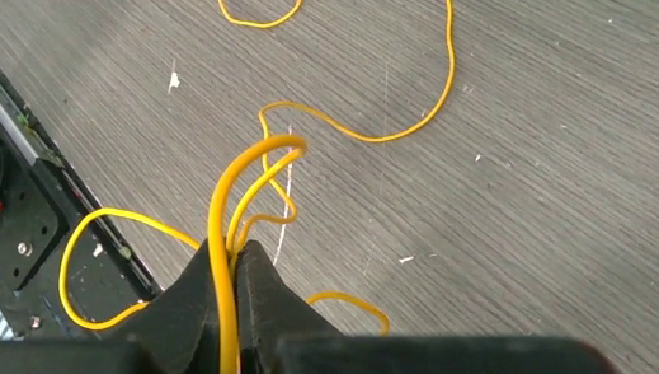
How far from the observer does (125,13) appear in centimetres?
38.5

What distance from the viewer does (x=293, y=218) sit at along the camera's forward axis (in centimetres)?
29.9

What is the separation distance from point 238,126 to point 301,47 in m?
0.06

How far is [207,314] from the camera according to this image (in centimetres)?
9.0

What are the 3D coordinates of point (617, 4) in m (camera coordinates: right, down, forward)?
(0.122, -0.078, 0.257)

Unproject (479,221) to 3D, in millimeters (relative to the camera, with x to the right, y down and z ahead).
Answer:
(66, 16, 263)

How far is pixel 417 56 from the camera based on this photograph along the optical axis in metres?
0.29

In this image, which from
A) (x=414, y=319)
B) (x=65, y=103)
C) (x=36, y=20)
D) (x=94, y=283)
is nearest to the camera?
(x=414, y=319)

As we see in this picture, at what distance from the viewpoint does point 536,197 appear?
25.5cm

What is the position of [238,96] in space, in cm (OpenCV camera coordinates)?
(-5.6, -5.5, 33.0)

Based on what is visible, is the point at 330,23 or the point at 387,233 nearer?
the point at 387,233

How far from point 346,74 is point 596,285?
0.15 metres

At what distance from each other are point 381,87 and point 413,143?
0.116 feet

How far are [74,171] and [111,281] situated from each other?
0.09 metres

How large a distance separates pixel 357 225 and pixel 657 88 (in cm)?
13.8

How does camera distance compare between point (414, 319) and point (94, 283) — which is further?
point (94, 283)

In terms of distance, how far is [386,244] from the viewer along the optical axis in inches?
10.91

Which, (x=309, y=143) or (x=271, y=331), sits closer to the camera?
(x=271, y=331)

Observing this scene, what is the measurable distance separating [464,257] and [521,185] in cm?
4.1

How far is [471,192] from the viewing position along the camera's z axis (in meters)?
0.27

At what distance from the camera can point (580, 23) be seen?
0.857 feet

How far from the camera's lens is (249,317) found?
3.57 inches

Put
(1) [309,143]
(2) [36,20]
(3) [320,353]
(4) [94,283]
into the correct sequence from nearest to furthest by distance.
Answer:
(3) [320,353]
(1) [309,143]
(4) [94,283]
(2) [36,20]
